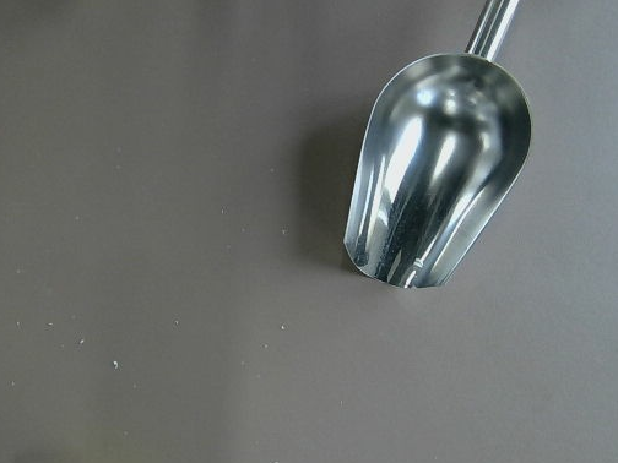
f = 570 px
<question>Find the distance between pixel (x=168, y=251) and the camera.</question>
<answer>Around 376 mm.</answer>
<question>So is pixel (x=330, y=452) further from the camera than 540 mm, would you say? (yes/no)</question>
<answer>No.</answer>
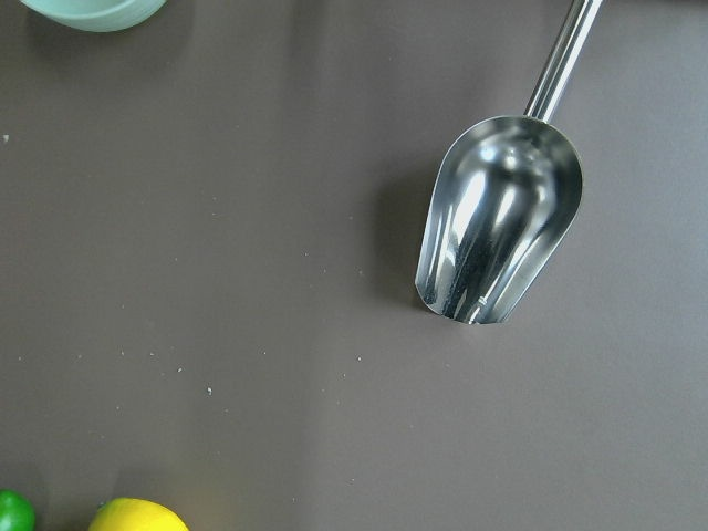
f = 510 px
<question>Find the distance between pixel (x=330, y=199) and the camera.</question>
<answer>Around 388 mm.</answer>
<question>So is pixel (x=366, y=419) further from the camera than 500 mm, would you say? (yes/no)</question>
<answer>No.</answer>
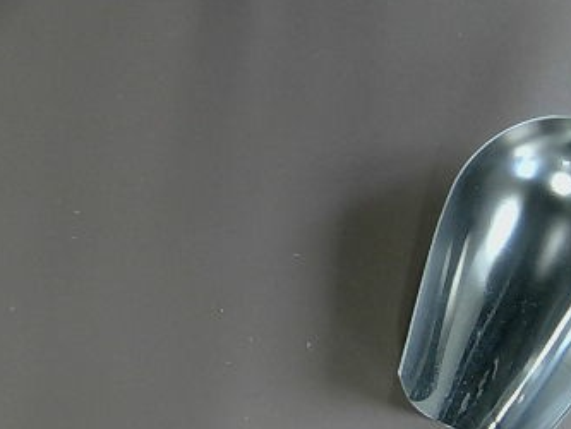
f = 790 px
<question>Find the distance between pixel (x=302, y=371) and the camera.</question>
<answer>Around 366 mm.</answer>
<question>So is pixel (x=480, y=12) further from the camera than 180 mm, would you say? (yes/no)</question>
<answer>Yes.</answer>
